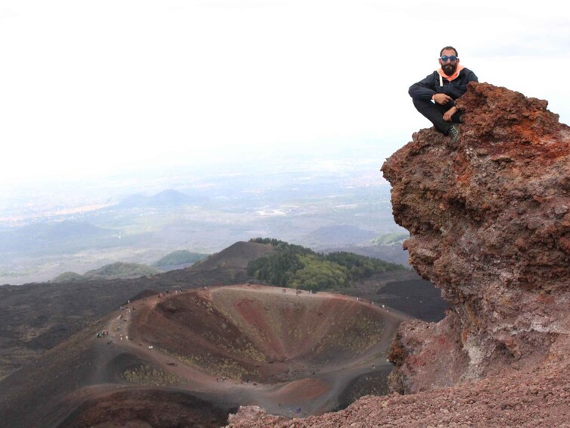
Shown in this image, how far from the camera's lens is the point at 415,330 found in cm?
1280

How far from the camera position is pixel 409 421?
679 centimetres

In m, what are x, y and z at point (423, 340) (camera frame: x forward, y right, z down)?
(12.20, 3.15, 2.87)

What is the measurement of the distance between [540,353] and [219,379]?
87.0 ft

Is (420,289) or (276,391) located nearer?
(276,391)

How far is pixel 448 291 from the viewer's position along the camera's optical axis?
10626mm

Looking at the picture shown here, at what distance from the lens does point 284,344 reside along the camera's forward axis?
132 ft

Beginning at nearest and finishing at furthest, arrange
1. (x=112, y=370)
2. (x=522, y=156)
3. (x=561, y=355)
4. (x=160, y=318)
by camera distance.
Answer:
(x=561, y=355) → (x=522, y=156) → (x=112, y=370) → (x=160, y=318)

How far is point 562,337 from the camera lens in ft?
25.5

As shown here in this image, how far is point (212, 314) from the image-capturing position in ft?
136

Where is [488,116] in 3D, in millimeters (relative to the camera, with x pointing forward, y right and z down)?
(9143, 3469, -1663)

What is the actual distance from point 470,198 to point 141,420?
65.7 feet

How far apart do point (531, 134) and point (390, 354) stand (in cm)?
643

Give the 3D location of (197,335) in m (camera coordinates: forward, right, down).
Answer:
(38.61, -6.27, 8.78)

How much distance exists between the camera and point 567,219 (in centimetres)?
807

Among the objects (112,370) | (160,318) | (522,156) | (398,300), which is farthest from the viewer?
(398,300)

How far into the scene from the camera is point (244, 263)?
7692 centimetres

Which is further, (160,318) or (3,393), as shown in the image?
(160,318)

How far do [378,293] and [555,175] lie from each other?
168 feet

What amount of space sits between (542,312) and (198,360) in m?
29.5

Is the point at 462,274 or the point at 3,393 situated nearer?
the point at 462,274

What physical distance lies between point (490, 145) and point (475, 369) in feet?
13.0

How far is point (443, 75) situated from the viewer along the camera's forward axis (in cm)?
974
